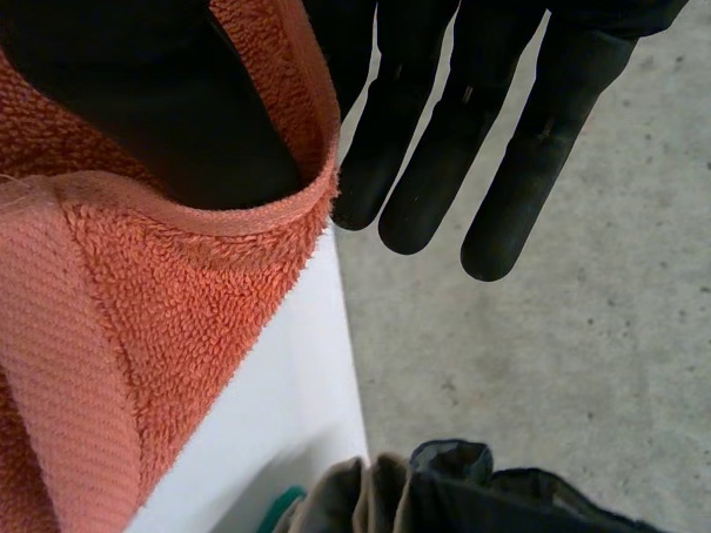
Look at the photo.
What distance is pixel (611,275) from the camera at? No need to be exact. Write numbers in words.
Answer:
Four hundred seventy-five millimetres
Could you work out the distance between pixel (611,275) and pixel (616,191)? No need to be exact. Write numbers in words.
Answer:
Eighty-five millimetres
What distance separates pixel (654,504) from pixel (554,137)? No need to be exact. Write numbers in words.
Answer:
Five hundred ten millimetres
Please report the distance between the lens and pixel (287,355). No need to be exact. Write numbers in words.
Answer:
Three hundred seventy-one millimetres
